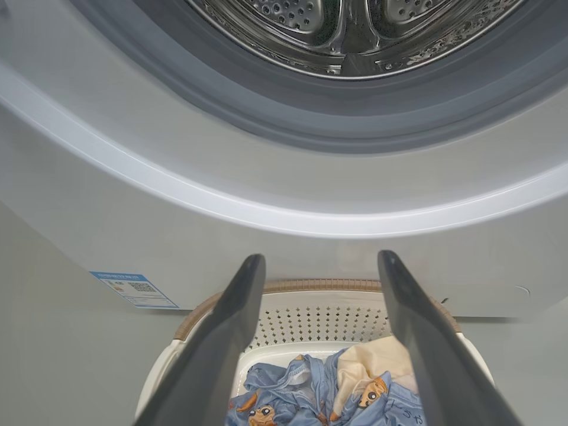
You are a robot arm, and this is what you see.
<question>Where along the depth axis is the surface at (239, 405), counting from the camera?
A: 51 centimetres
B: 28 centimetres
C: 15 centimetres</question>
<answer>B</answer>
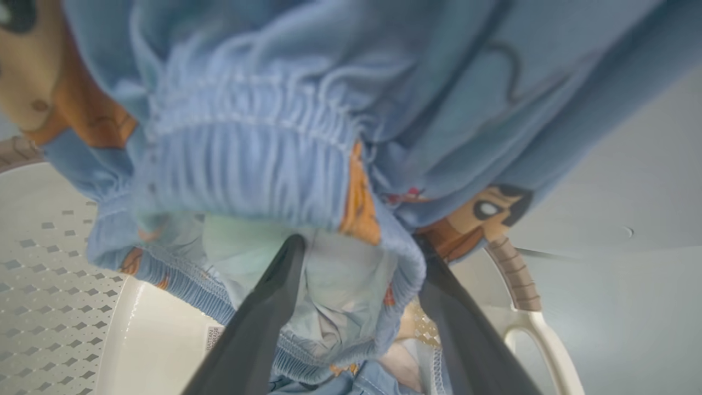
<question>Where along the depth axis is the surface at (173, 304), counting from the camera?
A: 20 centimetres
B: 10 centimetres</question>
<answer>A</answer>
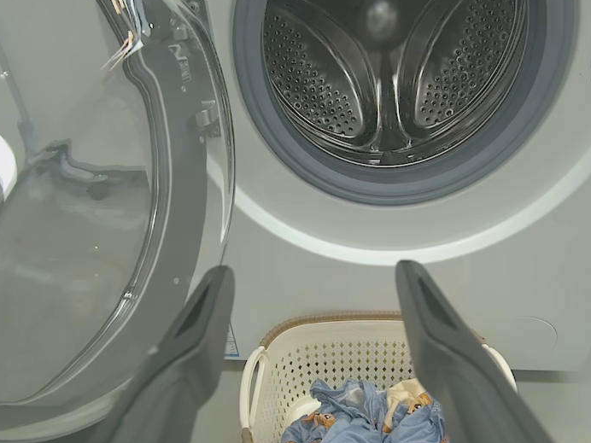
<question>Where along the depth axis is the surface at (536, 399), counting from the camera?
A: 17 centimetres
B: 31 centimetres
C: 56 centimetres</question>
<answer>C</answer>
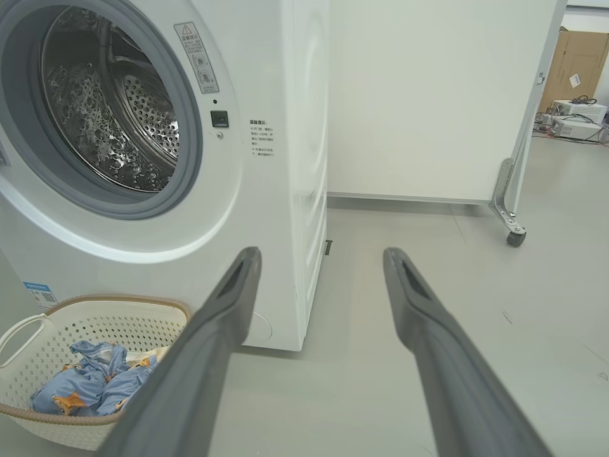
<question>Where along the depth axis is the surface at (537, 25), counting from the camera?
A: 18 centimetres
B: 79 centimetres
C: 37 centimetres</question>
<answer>B</answer>
